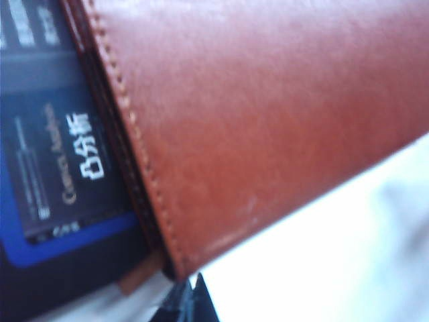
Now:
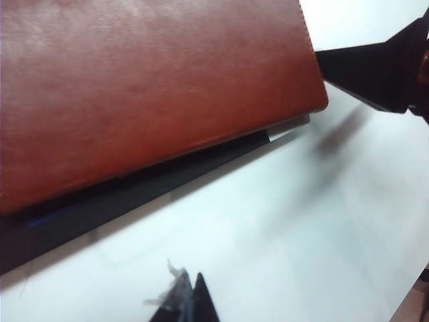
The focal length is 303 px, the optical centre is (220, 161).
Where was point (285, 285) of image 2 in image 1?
out of view
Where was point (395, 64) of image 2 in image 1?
out of view
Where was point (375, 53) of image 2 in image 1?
out of view
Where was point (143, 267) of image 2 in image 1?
out of view
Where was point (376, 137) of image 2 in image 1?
out of view
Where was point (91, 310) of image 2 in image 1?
out of view
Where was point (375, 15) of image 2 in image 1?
out of view
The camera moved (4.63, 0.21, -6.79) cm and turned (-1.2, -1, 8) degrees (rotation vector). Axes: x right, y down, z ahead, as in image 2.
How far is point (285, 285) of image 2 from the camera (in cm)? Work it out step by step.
Same point in image 1: out of view, so can't triangulate
Depth by eye ≈ 25.0 cm
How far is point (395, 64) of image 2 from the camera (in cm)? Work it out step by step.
Same point in image 1: out of view, so can't triangulate
Depth by eye ≈ 20.7 cm
